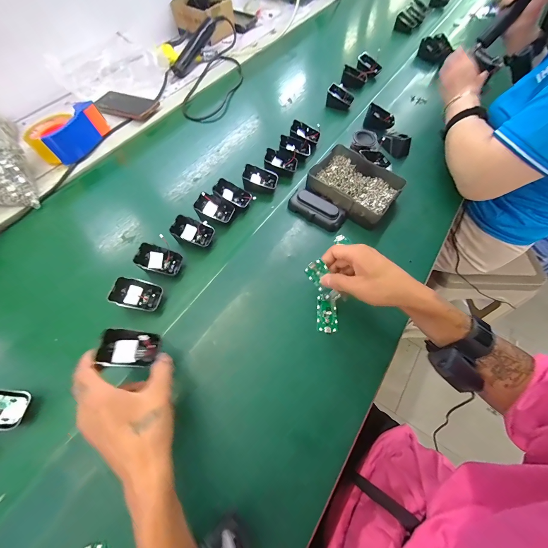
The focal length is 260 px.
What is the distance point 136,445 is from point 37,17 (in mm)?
1183

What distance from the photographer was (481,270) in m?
0.670

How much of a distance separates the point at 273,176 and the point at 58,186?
1.451 ft

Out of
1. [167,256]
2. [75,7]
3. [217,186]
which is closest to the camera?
[167,256]

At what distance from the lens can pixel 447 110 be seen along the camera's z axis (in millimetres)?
585

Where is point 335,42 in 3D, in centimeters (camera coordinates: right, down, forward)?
(28.7, -107.8, 120.6)

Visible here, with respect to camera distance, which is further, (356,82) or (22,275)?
(356,82)

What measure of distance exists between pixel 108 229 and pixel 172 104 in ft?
1.167

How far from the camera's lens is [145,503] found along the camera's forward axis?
224mm

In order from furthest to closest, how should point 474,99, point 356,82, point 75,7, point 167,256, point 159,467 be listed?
1. point 75,7
2. point 356,82
3. point 474,99
4. point 167,256
5. point 159,467

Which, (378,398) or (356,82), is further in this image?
(378,398)

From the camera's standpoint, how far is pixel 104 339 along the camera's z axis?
30.1cm

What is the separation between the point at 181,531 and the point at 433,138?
896mm

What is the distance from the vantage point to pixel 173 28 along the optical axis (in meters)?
0.917

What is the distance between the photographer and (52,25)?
0.782m

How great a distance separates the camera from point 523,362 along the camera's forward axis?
0.319 meters

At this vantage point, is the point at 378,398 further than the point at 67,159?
Yes

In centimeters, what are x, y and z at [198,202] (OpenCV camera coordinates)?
(-13.7, -12.8, 46.5)

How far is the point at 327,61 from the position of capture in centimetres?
125.8

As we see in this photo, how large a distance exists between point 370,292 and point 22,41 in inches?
46.14

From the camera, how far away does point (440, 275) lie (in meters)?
0.734

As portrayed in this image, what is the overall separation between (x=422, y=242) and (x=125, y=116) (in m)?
0.736

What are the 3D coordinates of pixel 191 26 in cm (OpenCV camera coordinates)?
(-25.9, -77.8, 81.2)
